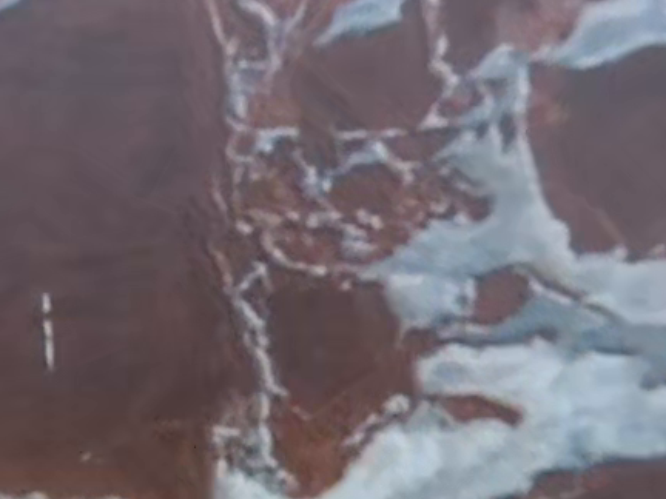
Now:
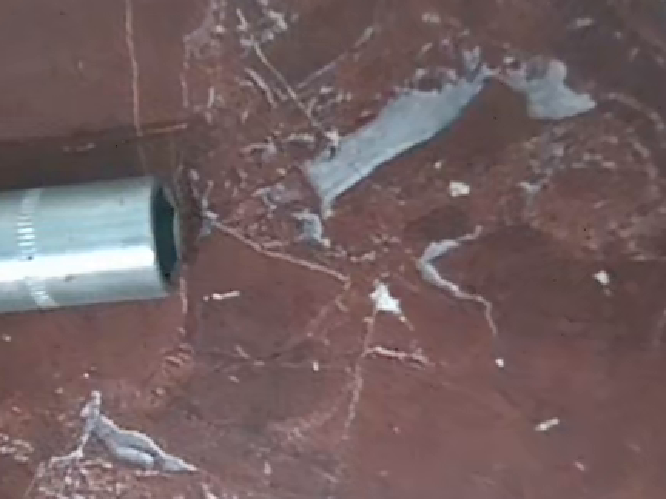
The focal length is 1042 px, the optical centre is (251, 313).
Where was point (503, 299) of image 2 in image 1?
out of view
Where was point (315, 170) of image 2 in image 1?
out of view
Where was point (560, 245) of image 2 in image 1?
out of view
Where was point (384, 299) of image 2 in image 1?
out of view
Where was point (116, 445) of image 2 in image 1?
out of view
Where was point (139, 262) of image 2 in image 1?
out of view
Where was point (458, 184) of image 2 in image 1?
out of view
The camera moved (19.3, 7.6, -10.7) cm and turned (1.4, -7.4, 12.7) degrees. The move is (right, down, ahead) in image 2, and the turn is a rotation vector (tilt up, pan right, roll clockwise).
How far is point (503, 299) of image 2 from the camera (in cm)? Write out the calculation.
Match in image 1: out of view, so can't triangulate
Depth by eye ≈ 18.2 cm
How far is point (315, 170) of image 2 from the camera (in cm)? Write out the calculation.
Match in image 1: out of view, so can't triangulate
Depth by eye ≈ 18.7 cm
